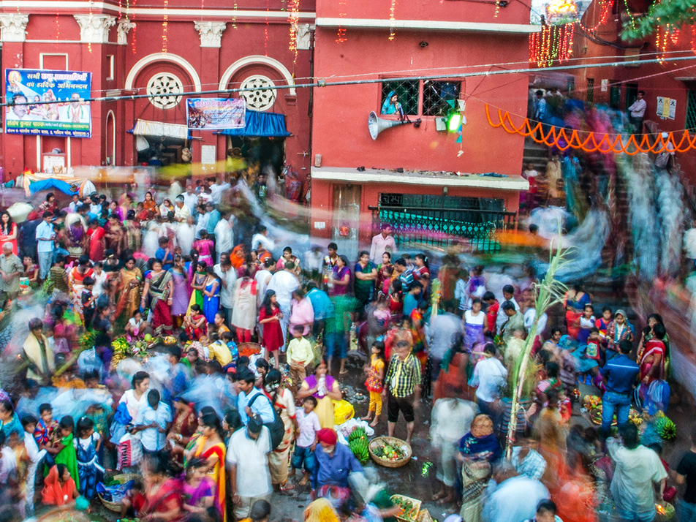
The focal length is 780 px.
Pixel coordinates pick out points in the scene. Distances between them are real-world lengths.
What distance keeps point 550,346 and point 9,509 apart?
589 centimetres

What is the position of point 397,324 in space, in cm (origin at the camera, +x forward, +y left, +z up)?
(1019, -65, -83)

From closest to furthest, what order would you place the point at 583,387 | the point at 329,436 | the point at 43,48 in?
1. the point at 329,436
2. the point at 583,387
3. the point at 43,48

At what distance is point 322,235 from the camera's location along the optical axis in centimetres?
1582

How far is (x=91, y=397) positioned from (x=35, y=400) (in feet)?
1.77

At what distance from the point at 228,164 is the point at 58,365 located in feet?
43.0

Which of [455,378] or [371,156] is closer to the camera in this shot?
[455,378]

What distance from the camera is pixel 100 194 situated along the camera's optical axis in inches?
697

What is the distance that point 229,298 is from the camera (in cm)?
1135

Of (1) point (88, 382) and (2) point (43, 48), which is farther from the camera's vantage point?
(2) point (43, 48)

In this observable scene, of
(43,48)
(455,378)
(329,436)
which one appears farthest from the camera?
(43,48)

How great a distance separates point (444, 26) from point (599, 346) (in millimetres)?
7455

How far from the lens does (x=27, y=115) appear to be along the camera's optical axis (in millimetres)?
20466

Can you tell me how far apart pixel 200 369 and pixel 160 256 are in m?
4.43

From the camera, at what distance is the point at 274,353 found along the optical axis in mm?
10871

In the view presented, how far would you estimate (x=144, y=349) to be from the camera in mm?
10827

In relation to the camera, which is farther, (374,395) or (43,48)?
(43,48)

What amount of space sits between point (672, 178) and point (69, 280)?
38.7 feet

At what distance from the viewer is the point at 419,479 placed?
8.40 metres

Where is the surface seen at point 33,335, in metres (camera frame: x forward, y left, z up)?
(8.83, 3.48, -0.83)

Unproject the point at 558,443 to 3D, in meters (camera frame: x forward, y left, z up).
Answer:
(7.47, -2.03, -1.76)

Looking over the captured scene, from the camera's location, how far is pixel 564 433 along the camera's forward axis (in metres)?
7.58

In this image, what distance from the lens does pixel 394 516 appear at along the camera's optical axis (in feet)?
21.3
